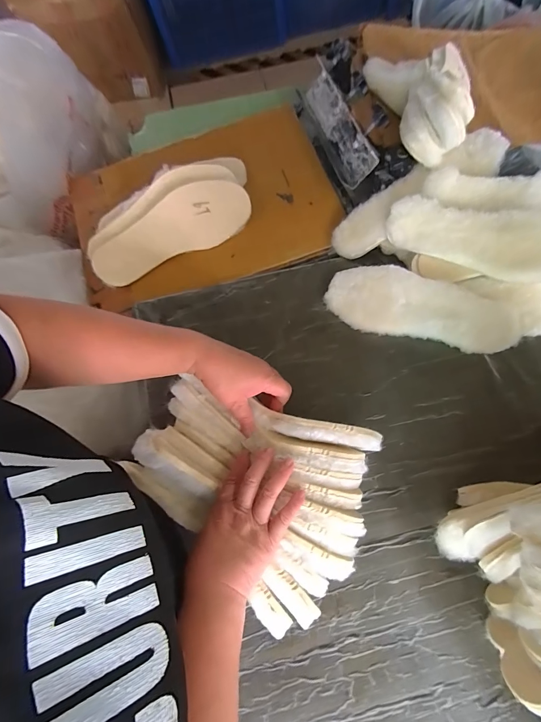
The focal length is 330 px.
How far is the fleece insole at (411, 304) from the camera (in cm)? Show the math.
Opposite edges: (327, 289), (521, 328)
Physical span ≈ 30.3 cm
Apparent span = √((521 - 327)² + (328 - 289)²) = 198 px
Distance from the camera = focal length × physical span / apparent span = 330 × 30.3 / 198 = 50.5 cm
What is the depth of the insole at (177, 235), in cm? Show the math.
Opposite edges: (89, 264), (247, 194)
Physical span ≈ 29.5 cm
Apparent span = √((247 - 89)² + (264 - 194)²) = 173 px
Distance from the camera = focal length × physical span / apparent span = 330 × 29.5 / 173 = 56.3 cm
